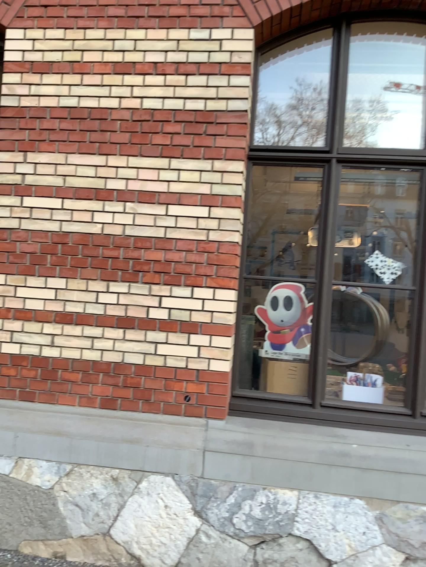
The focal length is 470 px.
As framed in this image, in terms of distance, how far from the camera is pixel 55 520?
9.10ft

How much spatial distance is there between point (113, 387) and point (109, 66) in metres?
1.97

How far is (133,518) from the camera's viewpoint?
2719 millimetres

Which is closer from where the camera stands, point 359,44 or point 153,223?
point 153,223

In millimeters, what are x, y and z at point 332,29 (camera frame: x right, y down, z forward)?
(761, -1571, 2967)

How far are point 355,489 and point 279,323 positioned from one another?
43.0 inches

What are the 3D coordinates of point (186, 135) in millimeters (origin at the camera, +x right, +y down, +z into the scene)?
(-155, -855, 2822)

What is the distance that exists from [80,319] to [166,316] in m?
0.54

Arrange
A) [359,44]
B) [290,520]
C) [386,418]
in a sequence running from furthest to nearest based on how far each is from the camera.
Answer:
[359,44]
[386,418]
[290,520]

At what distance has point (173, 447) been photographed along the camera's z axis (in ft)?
8.88

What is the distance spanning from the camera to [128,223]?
112 inches

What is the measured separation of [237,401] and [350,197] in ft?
8.51

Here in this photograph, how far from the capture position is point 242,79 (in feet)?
9.42

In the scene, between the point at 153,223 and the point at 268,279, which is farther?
the point at 268,279

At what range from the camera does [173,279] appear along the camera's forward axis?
9.23ft

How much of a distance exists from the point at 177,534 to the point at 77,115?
2559 millimetres

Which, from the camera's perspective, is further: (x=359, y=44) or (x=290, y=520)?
(x=359, y=44)

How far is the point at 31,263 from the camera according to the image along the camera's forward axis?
2934mm

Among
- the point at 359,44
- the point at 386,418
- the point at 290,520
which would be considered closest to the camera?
the point at 290,520

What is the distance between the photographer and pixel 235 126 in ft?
9.20

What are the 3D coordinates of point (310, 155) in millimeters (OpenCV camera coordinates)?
(624, -776, 2979)

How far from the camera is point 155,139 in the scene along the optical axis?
2.84 metres

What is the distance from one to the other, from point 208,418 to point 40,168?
1854 millimetres
